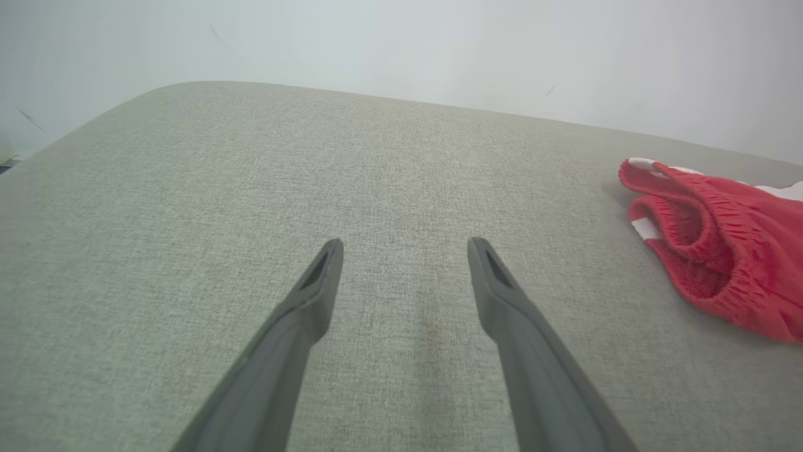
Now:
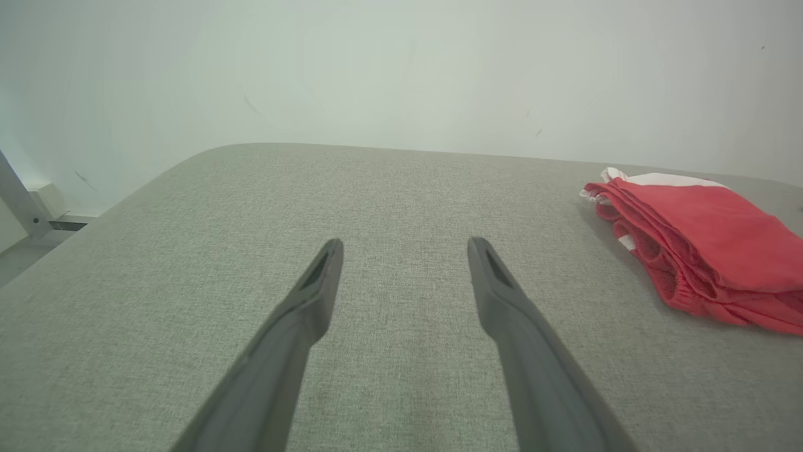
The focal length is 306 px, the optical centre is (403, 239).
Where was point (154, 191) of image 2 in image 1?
[86, 133]
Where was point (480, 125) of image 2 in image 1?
[488, 77]
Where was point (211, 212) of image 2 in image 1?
[150, 163]
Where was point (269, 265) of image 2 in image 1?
[217, 238]
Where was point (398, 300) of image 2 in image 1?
[388, 294]
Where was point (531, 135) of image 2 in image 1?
[543, 93]
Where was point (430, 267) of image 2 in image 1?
[431, 250]
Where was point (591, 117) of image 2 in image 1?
[612, 77]
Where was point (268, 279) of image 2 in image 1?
[215, 258]
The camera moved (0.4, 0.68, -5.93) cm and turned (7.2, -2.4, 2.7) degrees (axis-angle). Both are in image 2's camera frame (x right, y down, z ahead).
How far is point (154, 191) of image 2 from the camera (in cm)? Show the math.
Match in image 1: (86, 133)
Lens distortion: too large to triangulate
Depth by eye ~ 35.4 cm
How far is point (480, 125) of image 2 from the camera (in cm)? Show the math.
Match in image 1: (488, 77)
Lens distortion: small
With the camera's turn undone = (488, 77) rotated by (-7.2, 2.4, -2.7) degrees = (490, 118)
Disparity in x = 490 - 480 = 10 px
Pixels from centre = 490 - 403 = 87 px
Depth = (focal length * move right - pixels from centre * move ahead) / disparity = (306 * 0.4 - 87 * (-5.93)) / 10 = (122.4 - (-515.91)) / 10 = 638.31 / 10 = 63.8 cm
